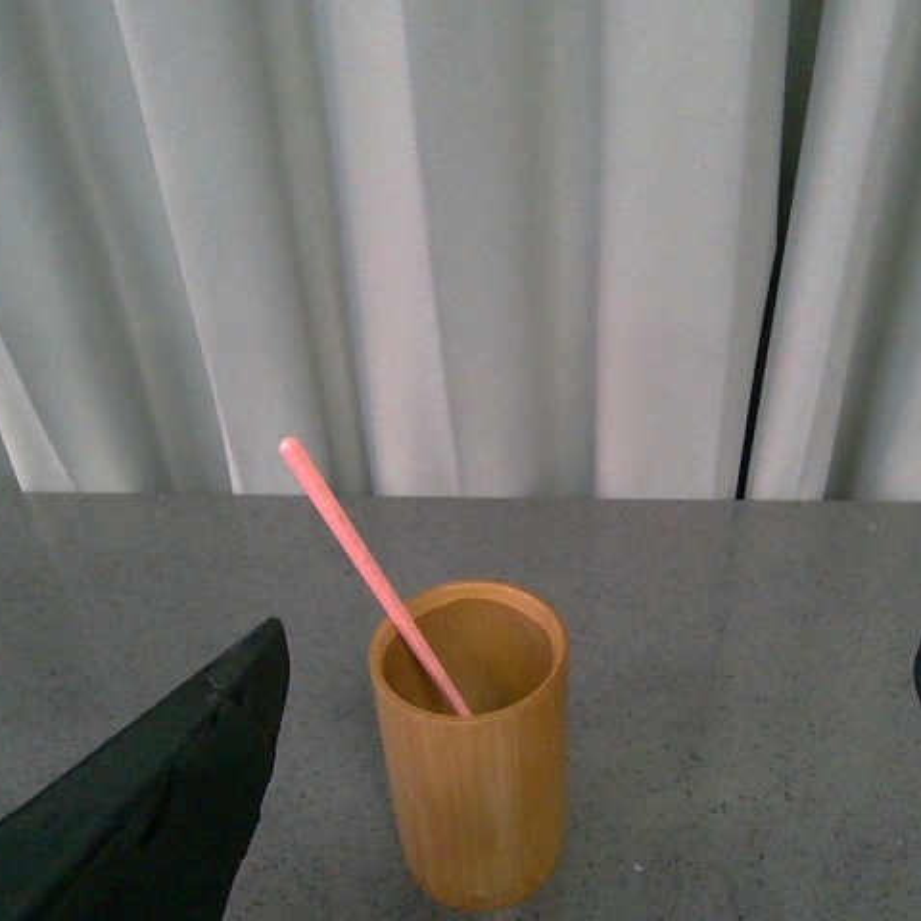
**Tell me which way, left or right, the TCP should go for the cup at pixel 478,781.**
Left, judging by the image.

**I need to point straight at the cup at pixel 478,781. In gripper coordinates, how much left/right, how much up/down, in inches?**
Shift 1 inch to the left and 7 inches down.

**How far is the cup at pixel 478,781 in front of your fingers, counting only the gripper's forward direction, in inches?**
5 inches or so.

